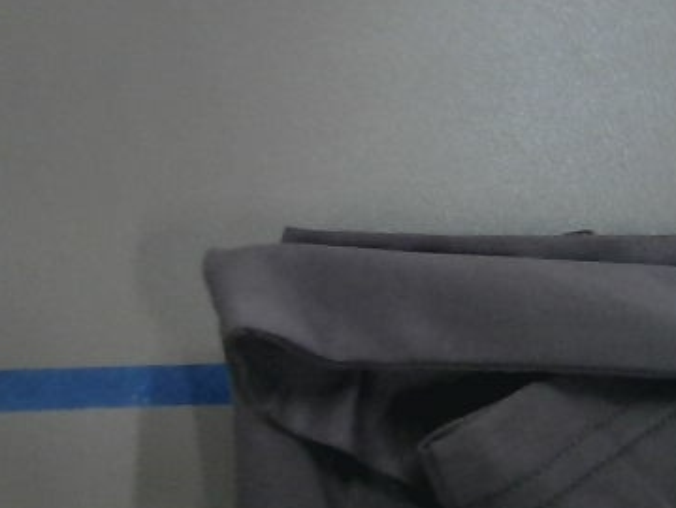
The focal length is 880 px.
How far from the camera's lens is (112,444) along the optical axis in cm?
20.6

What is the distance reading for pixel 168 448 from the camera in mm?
206

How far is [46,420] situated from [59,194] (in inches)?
2.29

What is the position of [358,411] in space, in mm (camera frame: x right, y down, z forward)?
(5, 36, 200)

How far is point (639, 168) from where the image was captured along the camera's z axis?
0.24 meters

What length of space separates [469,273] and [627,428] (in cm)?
4.8

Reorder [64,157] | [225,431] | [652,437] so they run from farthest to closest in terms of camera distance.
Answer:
1. [64,157]
2. [225,431]
3. [652,437]

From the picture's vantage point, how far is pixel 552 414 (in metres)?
0.19

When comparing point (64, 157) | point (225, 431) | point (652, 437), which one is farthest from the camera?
point (64, 157)

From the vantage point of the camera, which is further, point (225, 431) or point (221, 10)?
point (221, 10)

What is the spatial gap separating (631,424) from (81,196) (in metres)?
0.14

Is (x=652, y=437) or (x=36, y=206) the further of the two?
(x=36, y=206)

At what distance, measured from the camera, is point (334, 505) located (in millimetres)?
199

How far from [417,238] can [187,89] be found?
7.4 centimetres

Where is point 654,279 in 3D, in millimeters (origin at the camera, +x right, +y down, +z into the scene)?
(72, 6, 200)

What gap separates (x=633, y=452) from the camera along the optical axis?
188mm

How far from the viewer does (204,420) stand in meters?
0.21

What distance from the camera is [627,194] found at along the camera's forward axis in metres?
0.24

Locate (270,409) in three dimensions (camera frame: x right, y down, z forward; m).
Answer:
(-0.016, 0.036, 0.199)

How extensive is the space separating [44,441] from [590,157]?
0.527ft

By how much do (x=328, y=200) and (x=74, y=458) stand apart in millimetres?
90

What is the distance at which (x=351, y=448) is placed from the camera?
7.81 inches

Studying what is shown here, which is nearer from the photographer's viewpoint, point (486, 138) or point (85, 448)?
point (85, 448)
